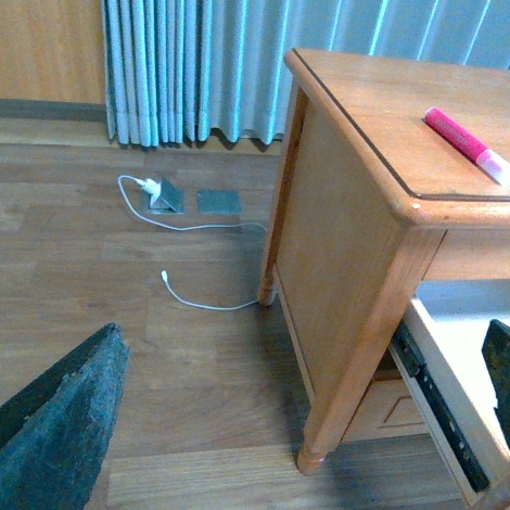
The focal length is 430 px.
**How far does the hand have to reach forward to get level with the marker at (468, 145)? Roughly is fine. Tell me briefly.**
Looks like 12 inches.

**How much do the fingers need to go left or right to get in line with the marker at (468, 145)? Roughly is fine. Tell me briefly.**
Best guess: 7 inches right.

